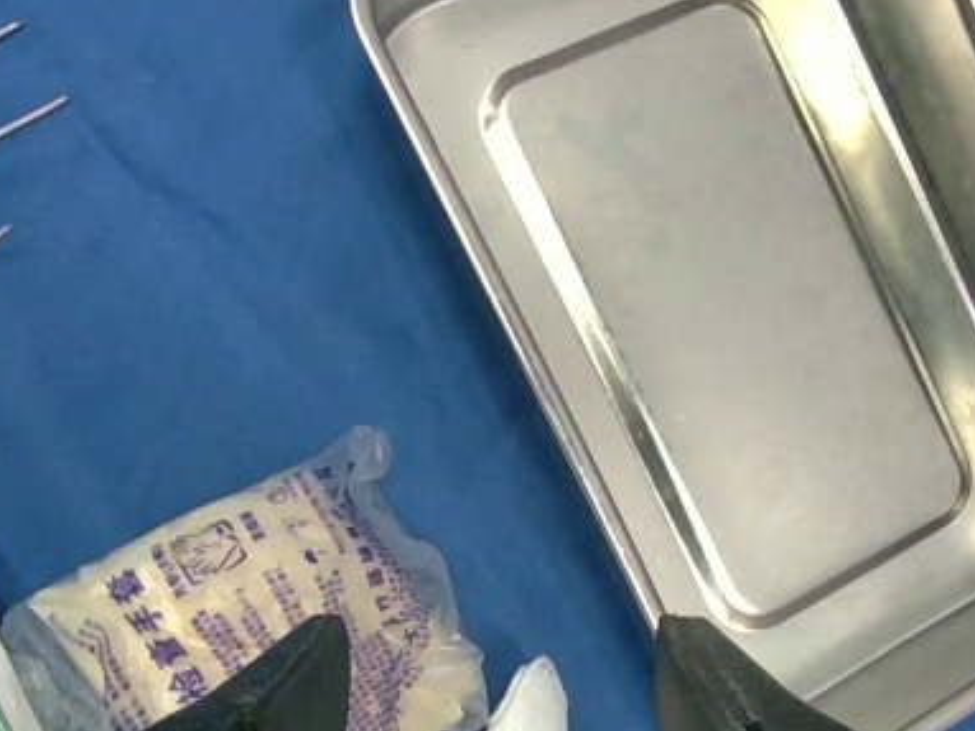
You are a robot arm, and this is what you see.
How far is the shallow rectangular steel tray at [726, 136] from my fingertips?
=> The shallow rectangular steel tray at [726, 136] is located 0.200 m from the end effector's fingertips.
